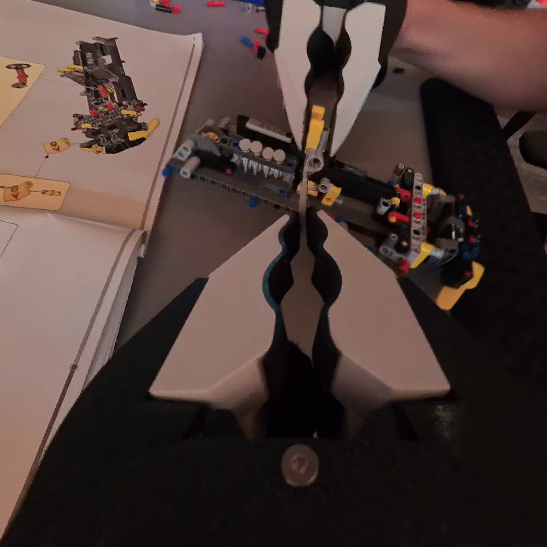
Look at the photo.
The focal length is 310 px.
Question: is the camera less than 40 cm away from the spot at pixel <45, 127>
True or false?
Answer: true

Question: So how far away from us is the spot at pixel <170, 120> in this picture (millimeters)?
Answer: 275 mm

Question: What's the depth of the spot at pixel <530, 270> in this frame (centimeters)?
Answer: 24.0 cm

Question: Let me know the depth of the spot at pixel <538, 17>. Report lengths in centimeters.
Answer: 28.1 cm

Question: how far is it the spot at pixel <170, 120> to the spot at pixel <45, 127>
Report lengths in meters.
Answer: 0.091 m

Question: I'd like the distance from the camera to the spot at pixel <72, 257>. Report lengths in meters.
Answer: 0.195 m

